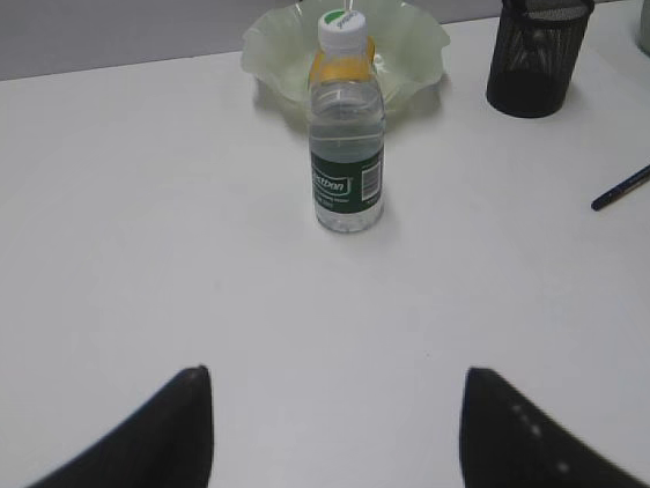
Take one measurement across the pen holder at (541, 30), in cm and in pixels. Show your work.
True size ≈ 7.4 cm
Edges: (495, 47), (575, 61)
Size in pixels = √((575 - 495)² + (61 - 47)²) = 81 px
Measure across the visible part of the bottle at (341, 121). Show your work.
True size ≈ 5.4 cm
Edges: (310, 121), (384, 121)
Size in pixels = 384 - 310 = 74 px
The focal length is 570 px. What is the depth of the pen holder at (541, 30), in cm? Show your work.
Distance = focal length × true size / size in pixels = 570 × 7.4 / 81 = 52.1 cm
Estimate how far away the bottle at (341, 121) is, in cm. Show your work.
Distance = focal length × true size / size in pixels = 570 × 5.4 / 74 = 41.6 cm
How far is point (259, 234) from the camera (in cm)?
48.5
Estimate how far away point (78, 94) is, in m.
0.638
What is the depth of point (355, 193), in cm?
44.4
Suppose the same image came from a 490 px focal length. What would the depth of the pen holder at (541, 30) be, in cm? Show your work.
Distance = focal length × true size / size in pixels = 490 × 7.4 / 81 = 44.8 cm
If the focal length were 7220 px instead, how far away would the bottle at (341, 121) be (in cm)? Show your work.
Distance = focal length × true size / size in pixels = 7220 × 5.4 / 74 = 526.9 cm
